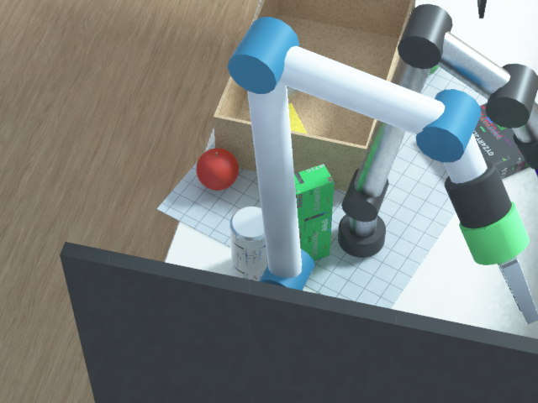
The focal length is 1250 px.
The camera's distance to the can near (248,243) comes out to 1.90 m.
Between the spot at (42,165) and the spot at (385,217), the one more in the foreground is the spot at (385,217).
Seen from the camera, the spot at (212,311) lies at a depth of 1.52 m.
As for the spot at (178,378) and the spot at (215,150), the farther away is the spot at (215,150).
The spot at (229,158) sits 2.07 m from the camera.
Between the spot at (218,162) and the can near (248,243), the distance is 0.21 m.
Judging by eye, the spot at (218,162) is 2.06 m from the camera.
